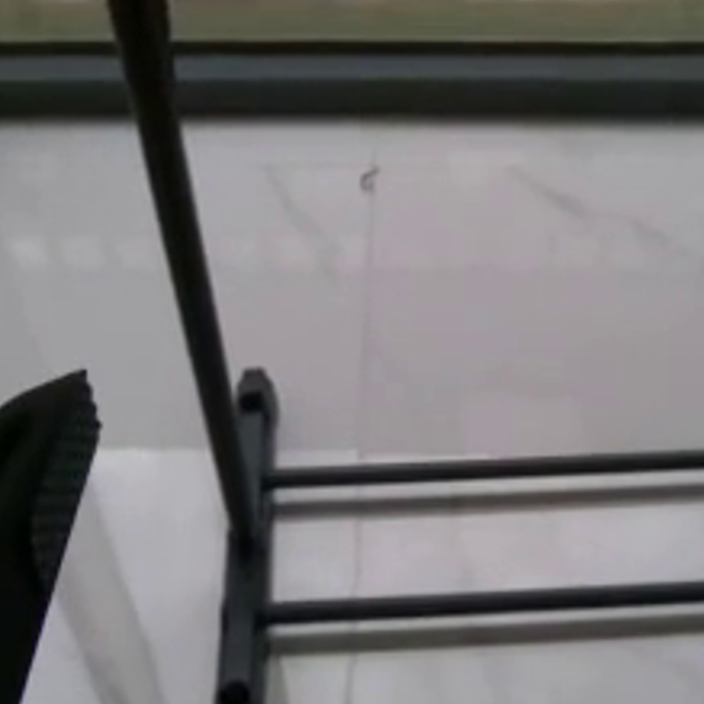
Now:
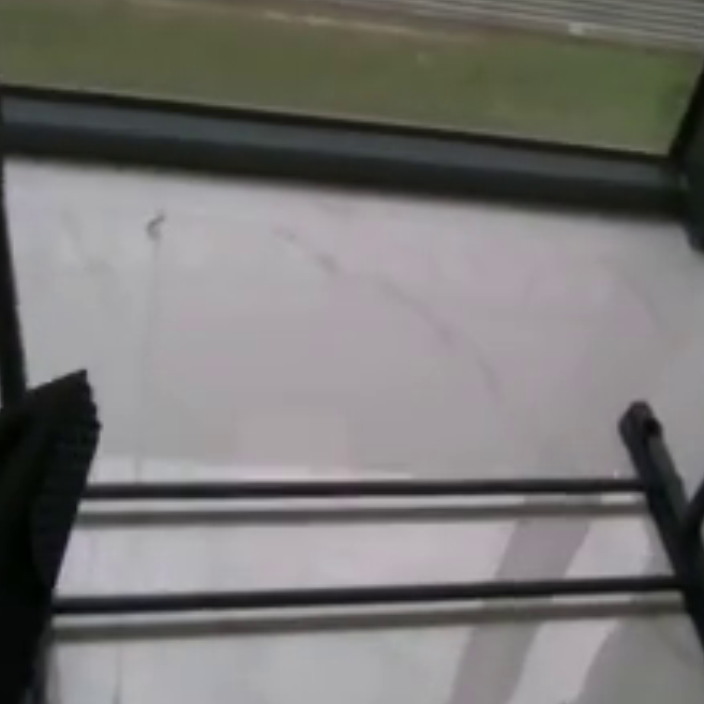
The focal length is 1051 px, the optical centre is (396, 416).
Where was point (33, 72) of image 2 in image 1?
[219, 28]
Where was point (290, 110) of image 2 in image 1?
[514, 39]
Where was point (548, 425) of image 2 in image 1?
out of view
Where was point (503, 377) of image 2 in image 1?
out of view
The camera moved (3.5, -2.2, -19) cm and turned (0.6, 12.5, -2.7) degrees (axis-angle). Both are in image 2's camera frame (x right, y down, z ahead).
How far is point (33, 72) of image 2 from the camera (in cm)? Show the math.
Same point in image 1: (219, 28)
Lens distortion: small
Without the rotation = (219, 28) rotated by (-0.6, -12.5, 2.7) degrees = (-9, 3)
Disparity in y = 3 - 72 = -69 px
Pixels from centre = 3 - 416 = -413 px
Depth = (focal length × move down - pixels from centre × move ahead) / disparity = (1051 × (-2.2) - (-413) × (-19)) / (-69) = (-2312.2 - 7847) / (-69) = -10159.2 / (-69) = 147.2 cm
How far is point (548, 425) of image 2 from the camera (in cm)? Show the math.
Same point in image 1: out of view, so can't triangulate
Depth ≈ 133.0 cm
